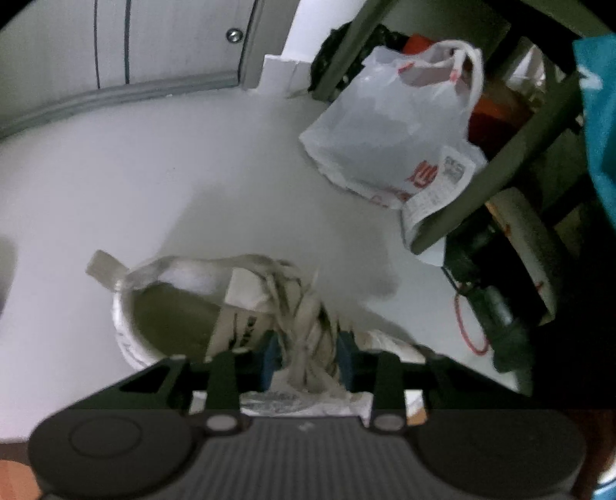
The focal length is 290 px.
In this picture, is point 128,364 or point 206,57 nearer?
point 128,364

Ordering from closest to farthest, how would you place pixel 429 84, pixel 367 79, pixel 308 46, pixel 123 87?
pixel 429 84, pixel 367 79, pixel 123 87, pixel 308 46

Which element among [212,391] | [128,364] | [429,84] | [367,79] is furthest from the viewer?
[367,79]

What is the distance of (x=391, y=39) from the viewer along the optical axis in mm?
375

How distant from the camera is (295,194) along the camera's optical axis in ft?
1.180

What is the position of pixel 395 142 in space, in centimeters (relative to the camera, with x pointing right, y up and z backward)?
(10.7, 15.3, -29.9)

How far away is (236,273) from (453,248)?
320mm

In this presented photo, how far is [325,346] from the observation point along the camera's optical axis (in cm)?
17.8

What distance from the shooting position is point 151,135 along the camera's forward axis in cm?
33.7

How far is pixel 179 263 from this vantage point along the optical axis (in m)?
0.180

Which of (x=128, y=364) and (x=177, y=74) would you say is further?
(x=177, y=74)

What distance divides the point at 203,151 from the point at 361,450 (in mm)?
393

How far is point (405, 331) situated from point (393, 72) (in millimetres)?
317

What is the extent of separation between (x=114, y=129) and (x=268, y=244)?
0.313 meters

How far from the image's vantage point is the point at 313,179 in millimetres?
383

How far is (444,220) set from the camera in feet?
1.048

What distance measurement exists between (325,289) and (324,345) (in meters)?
0.134

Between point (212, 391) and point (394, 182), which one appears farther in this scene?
point (394, 182)

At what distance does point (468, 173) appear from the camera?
283 mm

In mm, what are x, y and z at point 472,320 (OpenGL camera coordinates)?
(240, -68, -355)

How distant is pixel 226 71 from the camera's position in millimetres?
407

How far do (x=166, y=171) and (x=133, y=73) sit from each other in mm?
237

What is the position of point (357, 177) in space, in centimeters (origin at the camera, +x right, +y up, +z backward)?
(7.0, 12.8, -36.6)
